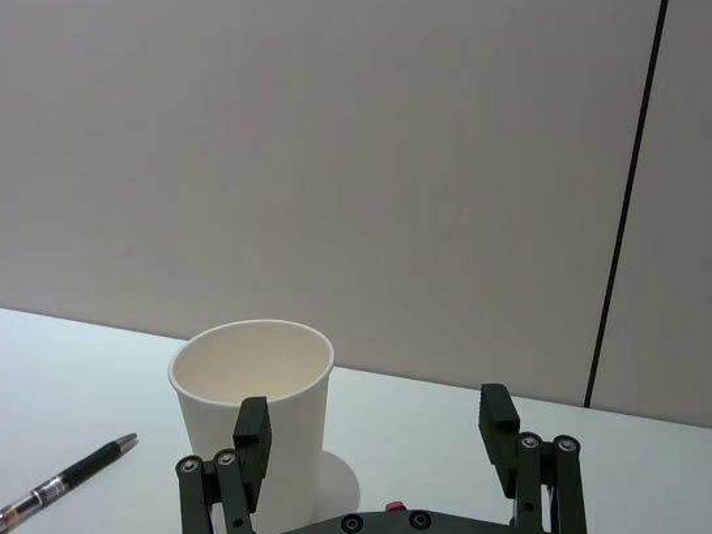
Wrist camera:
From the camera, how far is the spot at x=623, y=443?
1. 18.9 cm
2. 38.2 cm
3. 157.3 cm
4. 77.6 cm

2

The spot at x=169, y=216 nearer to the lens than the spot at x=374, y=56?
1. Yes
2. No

2

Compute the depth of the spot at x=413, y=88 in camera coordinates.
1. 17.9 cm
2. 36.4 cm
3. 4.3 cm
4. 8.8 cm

2

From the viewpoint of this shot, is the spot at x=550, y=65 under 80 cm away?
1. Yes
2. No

1

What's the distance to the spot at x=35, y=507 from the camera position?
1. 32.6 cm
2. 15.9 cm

1

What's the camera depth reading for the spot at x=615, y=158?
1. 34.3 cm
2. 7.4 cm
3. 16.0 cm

1

